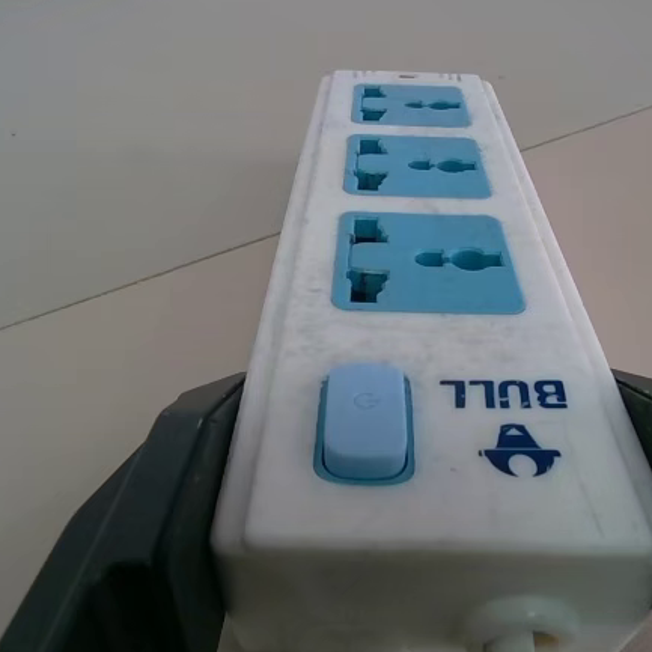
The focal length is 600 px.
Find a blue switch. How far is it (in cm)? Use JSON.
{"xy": [363, 443], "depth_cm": 7.2}
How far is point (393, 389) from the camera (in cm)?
7.8
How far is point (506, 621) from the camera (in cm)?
7.1
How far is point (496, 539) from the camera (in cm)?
6.6
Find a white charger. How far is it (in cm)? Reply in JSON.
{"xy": [441, 496], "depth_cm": 7.0}
